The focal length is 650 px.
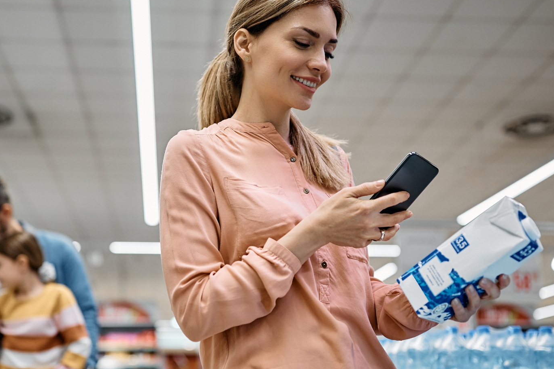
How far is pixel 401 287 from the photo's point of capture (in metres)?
1.29

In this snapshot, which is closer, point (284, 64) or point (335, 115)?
point (284, 64)

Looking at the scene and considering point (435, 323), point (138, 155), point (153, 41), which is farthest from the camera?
point (138, 155)

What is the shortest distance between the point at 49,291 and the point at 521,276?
4944 millimetres

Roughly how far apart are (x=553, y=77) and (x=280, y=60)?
6433 millimetres

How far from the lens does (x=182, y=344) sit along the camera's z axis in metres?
22.4

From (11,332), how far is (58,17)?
12.7 ft

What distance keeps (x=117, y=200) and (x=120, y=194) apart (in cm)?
37

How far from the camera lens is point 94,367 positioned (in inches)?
107

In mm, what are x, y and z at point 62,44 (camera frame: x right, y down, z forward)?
(-2055, -1340, 6094)

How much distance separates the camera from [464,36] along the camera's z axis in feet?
20.4

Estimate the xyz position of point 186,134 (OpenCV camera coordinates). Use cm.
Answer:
(-18, -10, 130)

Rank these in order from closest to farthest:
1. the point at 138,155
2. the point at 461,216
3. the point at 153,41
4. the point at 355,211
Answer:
the point at 355,211 → the point at 153,41 → the point at 138,155 → the point at 461,216

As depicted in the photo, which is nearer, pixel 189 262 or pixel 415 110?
pixel 189 262

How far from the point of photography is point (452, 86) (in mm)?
7190

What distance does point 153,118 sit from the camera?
24.7ft

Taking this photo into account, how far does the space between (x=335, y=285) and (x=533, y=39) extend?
574 cm

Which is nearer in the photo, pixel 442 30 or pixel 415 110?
pixel 442 30

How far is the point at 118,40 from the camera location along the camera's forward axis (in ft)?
19.8

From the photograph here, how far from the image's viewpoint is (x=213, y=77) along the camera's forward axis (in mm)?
1576

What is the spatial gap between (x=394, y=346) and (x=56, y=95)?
18.7 feet

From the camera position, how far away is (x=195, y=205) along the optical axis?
1.22m

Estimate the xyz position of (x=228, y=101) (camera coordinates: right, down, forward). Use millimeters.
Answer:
(-117, -199, 1565)
